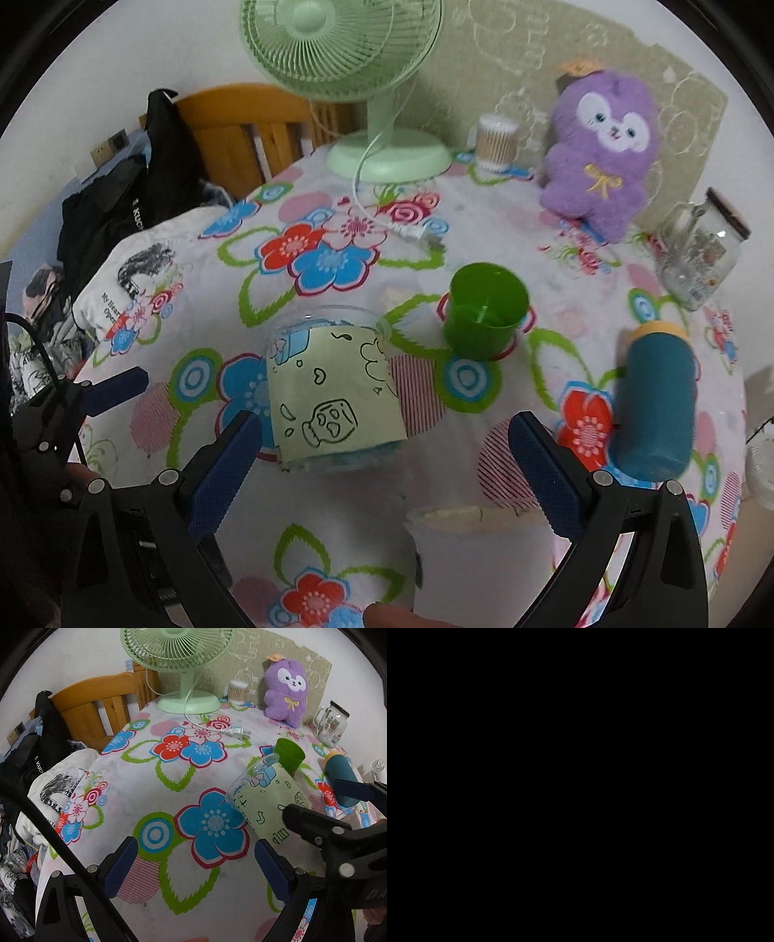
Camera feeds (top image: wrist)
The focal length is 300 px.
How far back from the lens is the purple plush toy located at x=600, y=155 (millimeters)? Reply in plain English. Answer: The purple plush toy located at x=600, y=155 sits 215 millimeters from the camera.
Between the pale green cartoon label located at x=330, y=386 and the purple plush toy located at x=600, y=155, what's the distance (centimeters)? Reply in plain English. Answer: Straight-line distance, the pale green cartoon label located at x=330, y=386 to the purple plush toy located at x=600, y=155: 34.4 centimeters.
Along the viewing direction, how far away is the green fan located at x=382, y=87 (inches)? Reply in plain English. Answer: The camera is separated from the green fan located at x=382, y=87 by 8.8 inches.
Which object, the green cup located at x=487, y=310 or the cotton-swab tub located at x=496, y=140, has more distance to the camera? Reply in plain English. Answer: Of the green cup located at x=487, y=310 and the cotton-swab tub located at x=496, y=140, the more remote from the camera is the cotton-swab tub.
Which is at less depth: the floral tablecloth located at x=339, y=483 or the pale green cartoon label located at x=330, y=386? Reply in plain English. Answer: Of the floral tablecloth located at x=339, y=483 and the pale green cartoon label located at x=330, y=386, the lower depth value goes to the pale green cartoon label.
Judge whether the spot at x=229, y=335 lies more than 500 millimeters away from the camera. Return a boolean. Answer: False
